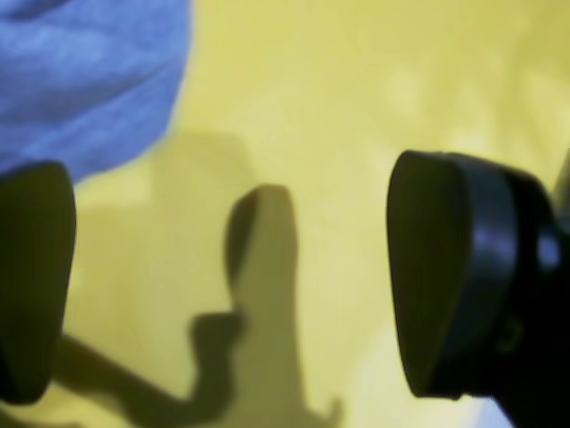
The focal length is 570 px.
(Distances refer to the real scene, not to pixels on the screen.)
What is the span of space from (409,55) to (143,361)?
0.13 m

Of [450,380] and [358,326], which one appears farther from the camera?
[358,326]

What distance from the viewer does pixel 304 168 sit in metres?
0.18

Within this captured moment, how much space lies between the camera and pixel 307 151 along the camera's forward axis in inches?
6.97

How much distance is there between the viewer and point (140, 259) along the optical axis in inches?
5.74

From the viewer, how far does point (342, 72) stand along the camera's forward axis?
18.4 centimetres

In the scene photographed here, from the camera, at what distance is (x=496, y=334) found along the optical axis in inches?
3.25

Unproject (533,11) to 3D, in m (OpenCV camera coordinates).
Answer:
(0.097, -0.080, 0.236)

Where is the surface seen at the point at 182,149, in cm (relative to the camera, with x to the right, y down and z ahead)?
(-2.8, -1.7, 15.3)

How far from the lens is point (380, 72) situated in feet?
0.63

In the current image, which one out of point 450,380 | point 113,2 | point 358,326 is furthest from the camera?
point 358,326

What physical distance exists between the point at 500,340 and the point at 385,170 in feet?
0.38

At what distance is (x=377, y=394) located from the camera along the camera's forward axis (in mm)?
195

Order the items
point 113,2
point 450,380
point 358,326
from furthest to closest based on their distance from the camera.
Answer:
point 358,326, point 113,2, point 450,380

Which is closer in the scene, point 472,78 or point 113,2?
point 113,2

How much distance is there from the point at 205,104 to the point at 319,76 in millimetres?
41

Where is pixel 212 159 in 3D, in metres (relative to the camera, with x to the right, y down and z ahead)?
(-0.020, -0.015, 0.159)

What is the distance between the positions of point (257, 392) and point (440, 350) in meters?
0.09

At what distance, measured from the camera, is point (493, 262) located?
0.253 ft

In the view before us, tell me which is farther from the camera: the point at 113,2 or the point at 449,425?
the point at 449,425

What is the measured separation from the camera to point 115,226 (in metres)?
0.14

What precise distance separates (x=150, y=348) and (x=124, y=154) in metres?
0.05
